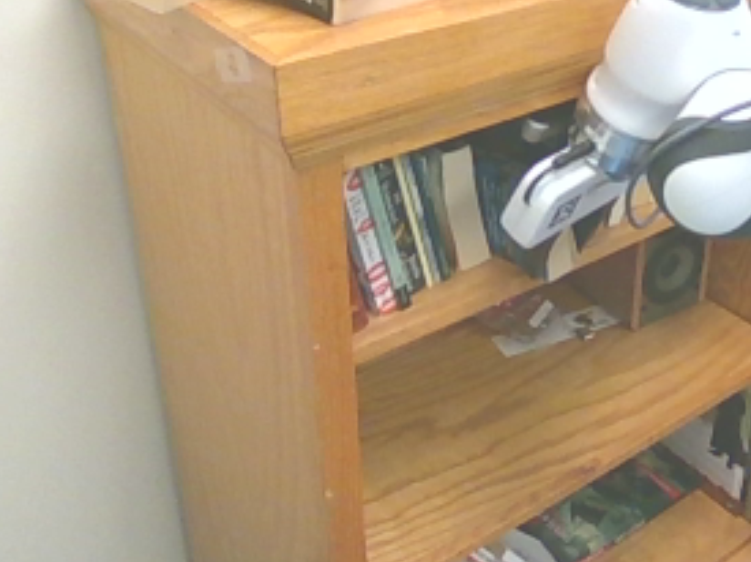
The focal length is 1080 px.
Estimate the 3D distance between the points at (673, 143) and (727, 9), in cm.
11.5
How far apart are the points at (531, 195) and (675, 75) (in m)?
0.156
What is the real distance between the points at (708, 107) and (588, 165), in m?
0.151
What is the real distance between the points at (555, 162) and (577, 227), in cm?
19.6
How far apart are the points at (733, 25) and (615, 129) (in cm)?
13.1
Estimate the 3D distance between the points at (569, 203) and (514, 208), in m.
0.048
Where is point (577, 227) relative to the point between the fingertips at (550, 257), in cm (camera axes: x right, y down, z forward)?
2.7, -3.0, -0.2
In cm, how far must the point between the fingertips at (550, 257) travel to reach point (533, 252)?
5.1
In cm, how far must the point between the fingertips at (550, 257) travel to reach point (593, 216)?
6.3
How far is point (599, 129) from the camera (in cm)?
89.3
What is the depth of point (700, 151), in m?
0.762
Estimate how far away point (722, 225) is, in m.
0.781
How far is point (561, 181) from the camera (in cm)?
89.3
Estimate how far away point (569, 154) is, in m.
0.892
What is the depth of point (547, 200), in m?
0.893
